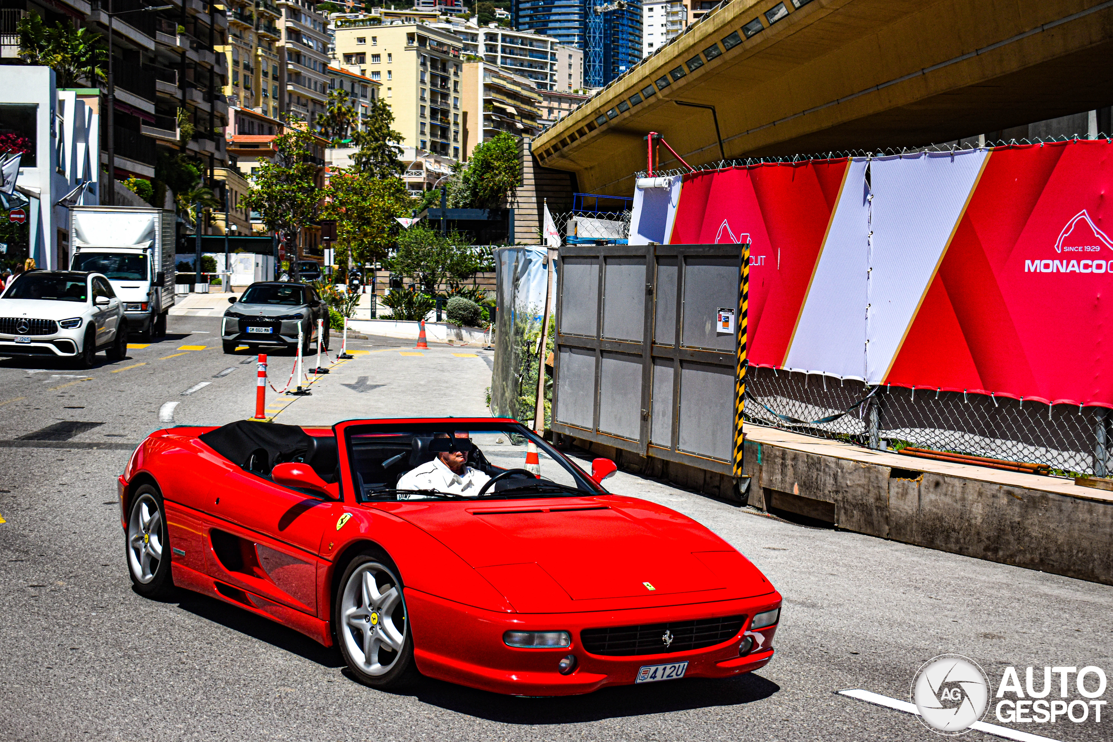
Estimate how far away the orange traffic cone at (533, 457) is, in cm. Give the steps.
Opposite edges: (528, 441), (536, 478)
Real size ≈ 25.3 cm
Size in the image = √((536 − 528)² + (478 − 441)²) = 38 px
Focal length ≈ 1120 px
Depth = focal length × real size / size in the image = 1120 × 25.3 / 38 = 745.7 cm
